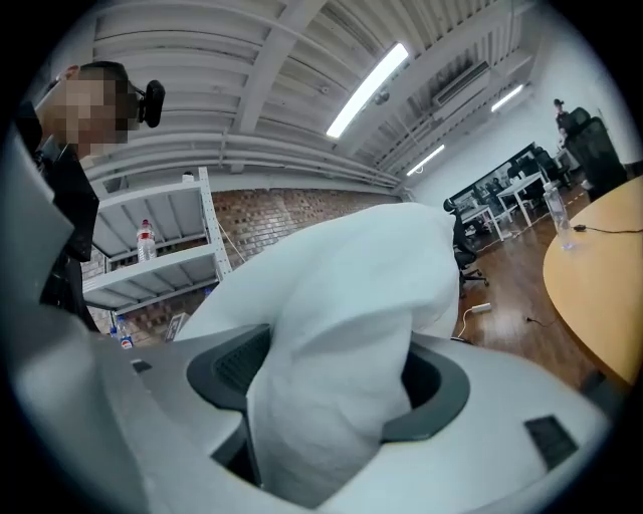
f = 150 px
From where the picture was taken, the spot at (371, 182) is about 344 cm away.
From where the picture was taken, the spot at (296, 167) is about 192 cm away.
From where the picture was taken, the spot at (205, 181) is about 73 cm away.
From where the picture was taken, the spot at (335, 159) is about 216 cm away.
From where the picture was taken, the spot at (322, 206) is about 226 cm away.
